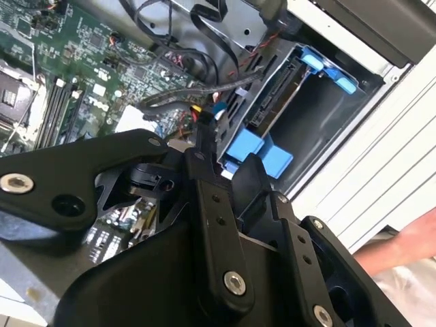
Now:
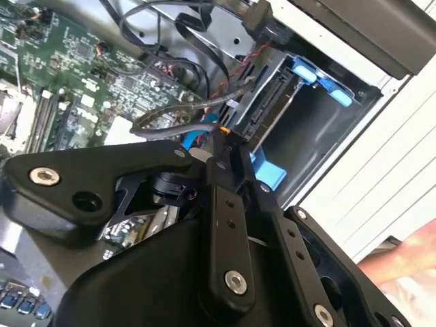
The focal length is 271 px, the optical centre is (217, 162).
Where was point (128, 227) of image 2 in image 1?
[135, 213]
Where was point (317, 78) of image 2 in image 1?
[324, 67]
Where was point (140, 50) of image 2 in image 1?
[151, 40]
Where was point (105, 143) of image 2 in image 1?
[115, 131]
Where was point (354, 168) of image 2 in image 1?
[355, 158]
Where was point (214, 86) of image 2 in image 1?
[223, 76]
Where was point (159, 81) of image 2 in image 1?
[169, 71]
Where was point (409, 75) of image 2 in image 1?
[409, 64]
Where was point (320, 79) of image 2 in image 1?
[326, 68]
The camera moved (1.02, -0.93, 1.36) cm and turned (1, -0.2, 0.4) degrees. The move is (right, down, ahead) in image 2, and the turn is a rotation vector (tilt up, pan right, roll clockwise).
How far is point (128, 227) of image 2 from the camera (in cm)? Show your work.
Match in image 1: (135, 213)
Lens distortion: small
Without the rotation = (135, 213) rotated by (-1, 0.2, -0.4) degrees = (136, 218)
Shift in y = 218 − 227 = -9 px, too small to triangulate
Estimated depth ≈ 40.9 cm
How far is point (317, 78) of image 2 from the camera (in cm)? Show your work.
Match in image 1: (324, 67)
Lens distortion: small
Without the rotation = (324, 67) rotated by (-1, 0.2, -0.4) degrees = (324, 71)
Shift in x = 324 − 317 = 7 px, too small to triangulate
Estimated depth ≈ 20.3 cm
